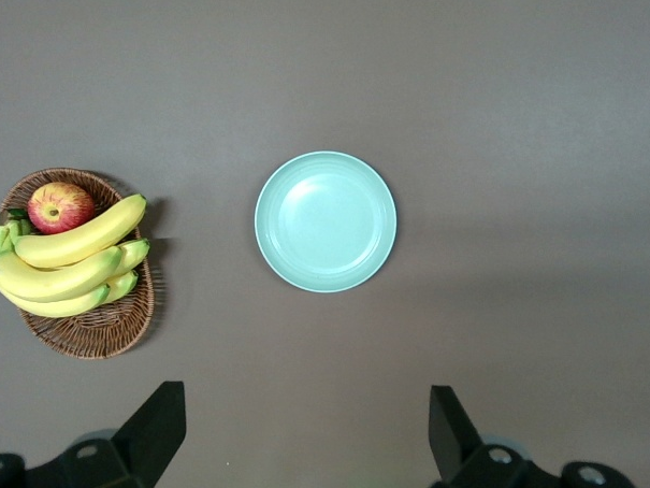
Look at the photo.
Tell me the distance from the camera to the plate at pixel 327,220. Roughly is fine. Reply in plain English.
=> Estimated at 60 centimetres.
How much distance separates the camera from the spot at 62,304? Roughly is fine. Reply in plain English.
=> That's 55 centimetres.
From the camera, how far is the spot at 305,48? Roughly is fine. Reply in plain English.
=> 58 centimetres from the camera.
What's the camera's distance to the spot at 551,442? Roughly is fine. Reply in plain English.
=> About 64 centimetres.
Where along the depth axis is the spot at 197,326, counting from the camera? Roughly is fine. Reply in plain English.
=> I'd say 64 centimetres.
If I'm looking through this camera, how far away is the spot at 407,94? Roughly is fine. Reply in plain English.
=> Roughly 58 centimetres.
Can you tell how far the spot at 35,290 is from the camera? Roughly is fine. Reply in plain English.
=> The spot at 35,290 sits about 52 centimetres away.
